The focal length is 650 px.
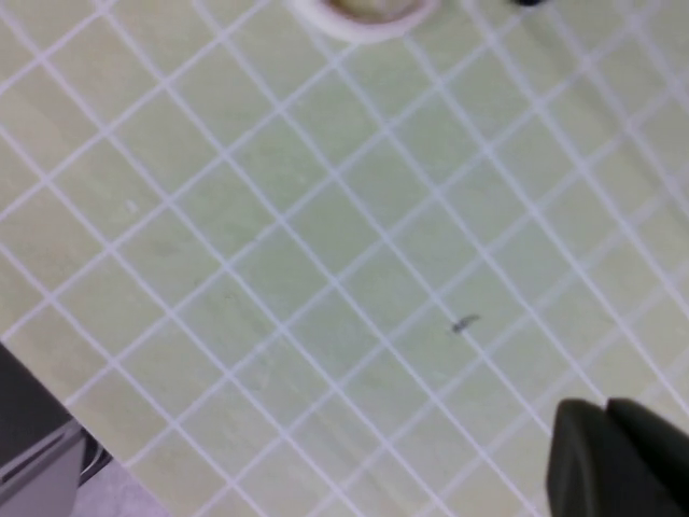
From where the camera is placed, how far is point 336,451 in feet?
1.263

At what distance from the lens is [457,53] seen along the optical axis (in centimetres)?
37.9

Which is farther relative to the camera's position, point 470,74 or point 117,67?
point 470,74

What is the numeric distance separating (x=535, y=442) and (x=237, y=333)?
19.7 cm

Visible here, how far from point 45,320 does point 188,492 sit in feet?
0.405

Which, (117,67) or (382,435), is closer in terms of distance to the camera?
(117,67)

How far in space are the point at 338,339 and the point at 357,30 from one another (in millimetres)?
172

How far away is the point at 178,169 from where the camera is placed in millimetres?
356

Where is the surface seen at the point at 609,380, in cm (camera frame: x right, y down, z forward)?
(16.9, 6.7, 41.5)

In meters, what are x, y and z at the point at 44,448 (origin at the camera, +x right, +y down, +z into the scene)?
(-0.350, 0.205, 0.775)

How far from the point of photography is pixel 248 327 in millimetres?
370

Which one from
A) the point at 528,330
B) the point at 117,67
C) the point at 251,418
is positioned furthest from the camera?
the point at 528,330

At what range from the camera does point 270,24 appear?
359mm

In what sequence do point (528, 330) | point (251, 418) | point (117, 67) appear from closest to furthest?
point (117, 67) < point (251, 418) < point (528, 330)

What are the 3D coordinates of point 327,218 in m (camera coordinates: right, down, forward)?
(-0.008, -0.032, 0.373)

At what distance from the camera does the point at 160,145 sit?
1.159ft

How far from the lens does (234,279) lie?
0.366 metres

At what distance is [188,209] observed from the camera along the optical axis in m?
0.359

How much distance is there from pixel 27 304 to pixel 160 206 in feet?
0.282

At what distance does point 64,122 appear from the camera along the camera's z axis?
1.127ft

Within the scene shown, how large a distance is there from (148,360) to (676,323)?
1.072ft

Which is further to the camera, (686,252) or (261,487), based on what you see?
(686,252)

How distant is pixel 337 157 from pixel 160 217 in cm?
10.3
